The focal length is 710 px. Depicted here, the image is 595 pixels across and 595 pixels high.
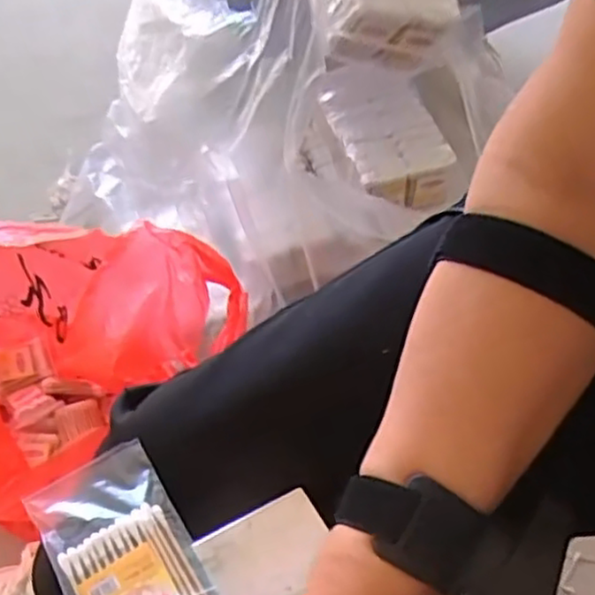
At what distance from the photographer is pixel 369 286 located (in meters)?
0.387

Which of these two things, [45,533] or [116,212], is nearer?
[45,533]

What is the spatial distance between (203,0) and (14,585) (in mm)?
606

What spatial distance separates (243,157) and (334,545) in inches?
20.06

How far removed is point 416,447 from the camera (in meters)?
0.275

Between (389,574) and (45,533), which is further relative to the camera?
(45,533)

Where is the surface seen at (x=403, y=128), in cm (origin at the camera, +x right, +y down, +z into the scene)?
(11.9, -18.9, 85.5)

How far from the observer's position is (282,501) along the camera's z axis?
35.7 centimetres

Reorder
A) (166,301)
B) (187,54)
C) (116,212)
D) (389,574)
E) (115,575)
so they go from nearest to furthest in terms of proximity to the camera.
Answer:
(389,574) < (115,575) < (187,54) < (166,301) < (116,212)

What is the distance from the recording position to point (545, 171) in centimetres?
27.2

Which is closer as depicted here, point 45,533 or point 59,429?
point 45,533

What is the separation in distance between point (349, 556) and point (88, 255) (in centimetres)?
60.9

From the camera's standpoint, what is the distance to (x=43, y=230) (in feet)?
2.439

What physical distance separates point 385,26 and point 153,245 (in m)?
0.311

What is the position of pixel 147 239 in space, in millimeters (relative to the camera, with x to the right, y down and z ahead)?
(-164, -62, 774)

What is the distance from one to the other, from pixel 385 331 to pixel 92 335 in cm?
45.2

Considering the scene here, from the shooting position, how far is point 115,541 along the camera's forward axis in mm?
335

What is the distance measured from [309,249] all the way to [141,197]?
0.210 m

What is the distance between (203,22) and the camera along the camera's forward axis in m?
0.703

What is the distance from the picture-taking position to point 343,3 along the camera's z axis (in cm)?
69.4

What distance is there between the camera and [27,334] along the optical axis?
0.889 metres

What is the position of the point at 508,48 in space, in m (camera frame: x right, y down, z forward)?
(0.303, -0.356, 1.115)

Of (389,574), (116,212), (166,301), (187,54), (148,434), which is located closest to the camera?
(389,574)
